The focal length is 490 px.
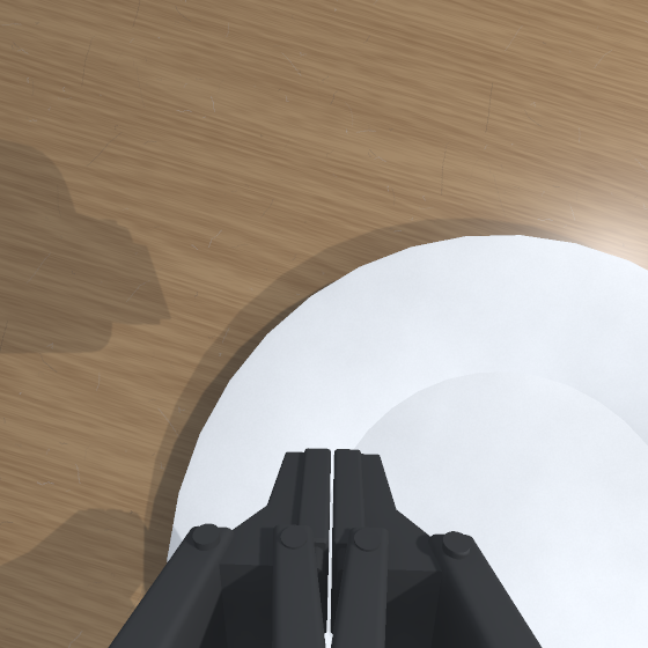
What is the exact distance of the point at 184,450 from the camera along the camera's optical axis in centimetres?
19.9

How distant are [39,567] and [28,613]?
1.7cm

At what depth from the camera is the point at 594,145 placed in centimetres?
22.3

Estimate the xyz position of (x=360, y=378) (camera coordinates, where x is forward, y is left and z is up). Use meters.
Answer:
(0.196, -0.015, -0.022)

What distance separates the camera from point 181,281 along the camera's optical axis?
0.684 ft

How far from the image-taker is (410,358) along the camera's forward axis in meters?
0.199

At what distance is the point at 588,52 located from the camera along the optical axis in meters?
0.229

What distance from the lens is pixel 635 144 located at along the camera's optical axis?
0.224 m

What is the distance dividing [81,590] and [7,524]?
39mm

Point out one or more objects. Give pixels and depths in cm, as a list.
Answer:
- plate [466, 418]: 20.0 cm

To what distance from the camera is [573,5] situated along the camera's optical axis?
232 millimetres

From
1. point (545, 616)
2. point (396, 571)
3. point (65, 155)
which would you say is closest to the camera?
point (396, 571)

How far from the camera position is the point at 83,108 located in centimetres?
21.8

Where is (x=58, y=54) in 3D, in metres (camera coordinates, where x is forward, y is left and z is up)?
(0.221, 0.119, 0.121)

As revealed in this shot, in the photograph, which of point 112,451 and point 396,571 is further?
point 112,451

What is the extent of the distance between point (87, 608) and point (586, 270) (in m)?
0.238

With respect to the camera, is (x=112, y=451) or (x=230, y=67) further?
(x=230, y=67)

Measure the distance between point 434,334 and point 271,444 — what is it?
78mm
